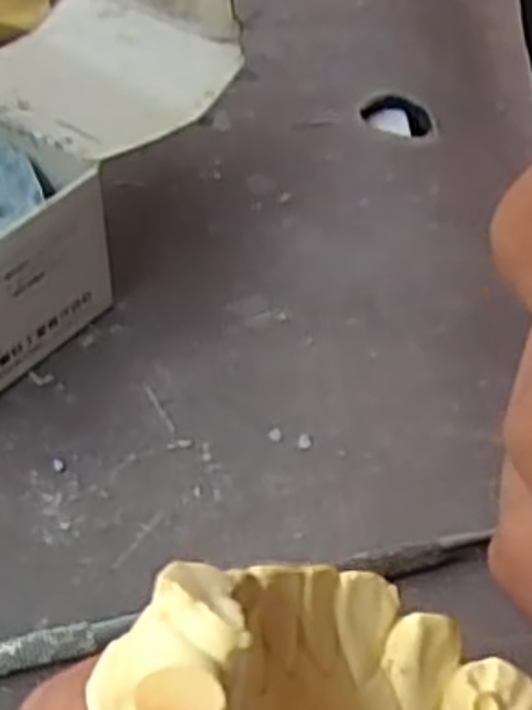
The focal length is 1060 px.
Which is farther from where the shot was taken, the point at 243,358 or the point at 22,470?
the point at 243,358

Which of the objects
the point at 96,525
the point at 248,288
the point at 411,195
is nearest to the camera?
the point at 96,525

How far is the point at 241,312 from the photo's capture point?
0.234m

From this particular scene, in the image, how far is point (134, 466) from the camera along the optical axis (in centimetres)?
20.1

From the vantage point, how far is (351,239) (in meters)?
0.253

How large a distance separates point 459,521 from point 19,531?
8.1 cm

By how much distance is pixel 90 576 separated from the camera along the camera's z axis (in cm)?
18.2

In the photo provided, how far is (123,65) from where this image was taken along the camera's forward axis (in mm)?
245

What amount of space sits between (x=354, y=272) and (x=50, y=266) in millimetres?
72

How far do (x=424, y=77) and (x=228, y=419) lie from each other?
0.146m

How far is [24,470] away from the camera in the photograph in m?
0.199

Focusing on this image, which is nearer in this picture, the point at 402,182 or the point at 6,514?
the point at 6,514

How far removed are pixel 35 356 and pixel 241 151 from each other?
0.089m

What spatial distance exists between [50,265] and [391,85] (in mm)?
134

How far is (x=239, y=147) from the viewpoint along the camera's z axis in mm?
279

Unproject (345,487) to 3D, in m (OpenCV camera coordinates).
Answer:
(0.015, 0.025, 0.199)

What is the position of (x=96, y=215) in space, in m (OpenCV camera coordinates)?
(-0.034, -0.028, 0.216)

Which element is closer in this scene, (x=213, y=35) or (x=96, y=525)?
(x=96, y=525)

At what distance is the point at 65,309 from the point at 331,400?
0.190ft

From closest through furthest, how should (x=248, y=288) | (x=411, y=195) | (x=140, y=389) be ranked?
1. (x=140, y=389)
2. (x=248, y=288)
3. (x=411, y=195)

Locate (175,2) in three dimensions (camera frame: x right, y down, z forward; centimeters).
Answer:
(-2.1, -7.8, 24.5)

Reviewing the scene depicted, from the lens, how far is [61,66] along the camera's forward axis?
0.246 meters

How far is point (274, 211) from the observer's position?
0.262 m
